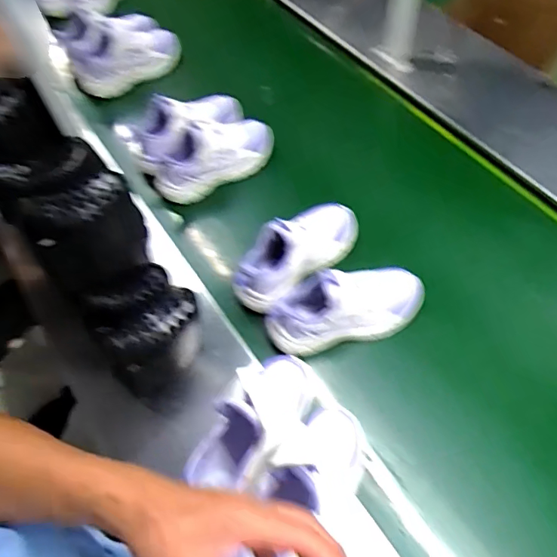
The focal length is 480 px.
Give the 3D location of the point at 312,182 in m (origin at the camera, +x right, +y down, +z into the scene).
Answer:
(0.093, -0.259, 1.287)

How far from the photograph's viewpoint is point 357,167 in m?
1.229

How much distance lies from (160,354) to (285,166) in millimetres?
831

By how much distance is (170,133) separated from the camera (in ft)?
2.789

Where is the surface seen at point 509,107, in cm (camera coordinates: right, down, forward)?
(52.6, -39.0, 108.9)

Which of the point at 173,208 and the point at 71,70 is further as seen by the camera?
the point at 71,70

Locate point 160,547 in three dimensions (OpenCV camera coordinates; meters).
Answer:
(-0.076, 0.172, 0.306)

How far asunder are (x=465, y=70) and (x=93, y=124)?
2.677ft

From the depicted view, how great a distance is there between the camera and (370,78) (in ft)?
3.634

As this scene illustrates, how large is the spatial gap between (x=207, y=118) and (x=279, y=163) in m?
0.380

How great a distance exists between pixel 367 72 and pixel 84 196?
0.781m

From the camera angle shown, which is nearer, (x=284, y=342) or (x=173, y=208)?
(x=284, y=342)

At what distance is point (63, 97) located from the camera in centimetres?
100.0

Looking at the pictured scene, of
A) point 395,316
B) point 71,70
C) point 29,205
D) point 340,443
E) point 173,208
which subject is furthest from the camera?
point 71,70

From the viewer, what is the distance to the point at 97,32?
38.99 inches

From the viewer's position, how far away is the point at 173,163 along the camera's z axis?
2.749ft

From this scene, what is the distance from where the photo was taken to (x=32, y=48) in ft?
2.908

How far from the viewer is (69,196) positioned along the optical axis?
0.581 metres

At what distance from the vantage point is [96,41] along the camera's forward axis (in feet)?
3.348

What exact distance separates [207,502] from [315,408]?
30.8 cm

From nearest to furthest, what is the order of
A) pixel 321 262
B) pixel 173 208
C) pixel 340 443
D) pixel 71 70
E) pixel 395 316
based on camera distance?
pixel 340 443
pixel 395 316
pixel 321 262
pixel 173 208
pixel 71 70

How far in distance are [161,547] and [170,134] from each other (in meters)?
0.699
